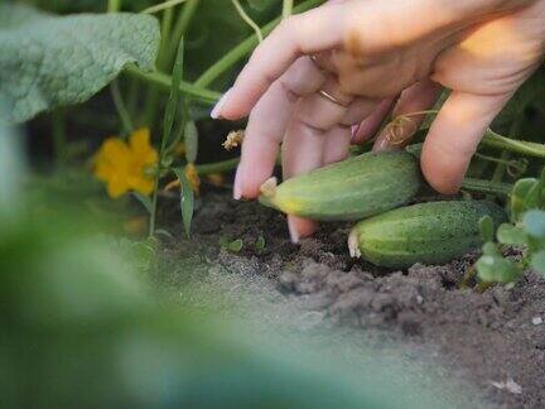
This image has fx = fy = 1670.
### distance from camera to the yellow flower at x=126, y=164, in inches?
about 43.5 in

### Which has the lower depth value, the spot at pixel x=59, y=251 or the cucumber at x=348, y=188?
the spot at pixel x=59, y=251

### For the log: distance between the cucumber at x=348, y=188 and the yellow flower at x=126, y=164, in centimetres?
about 25.0 cm

